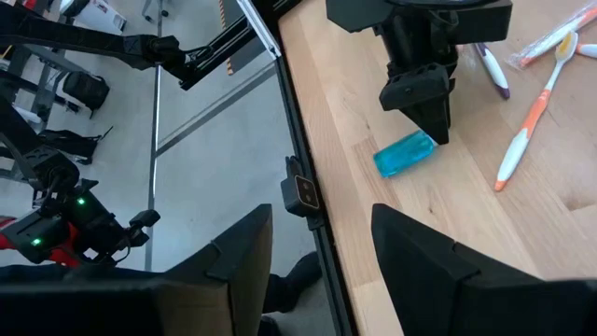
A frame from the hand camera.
Query: Sideways and up-down adjustment to point the claw at the orange-white toothbrush at (566, 48)?
Result: Move the gripper 27.1 cm to the right and 6.0 cm up.
Query: What direction, left or right, puts the gripper in line with the small blue bottle?
Result: Right, as far as I can tell.
Query: In the direction the gripper is pointing, how far off is the small blue bottle?
Result: The small blue bottle: 25.5 cm.
Query: Along the gripper's forward direction, how far do the fingertips have left to the orange-white toothbrush at (566, 48)?
Result: I'd say 24.3 cm.
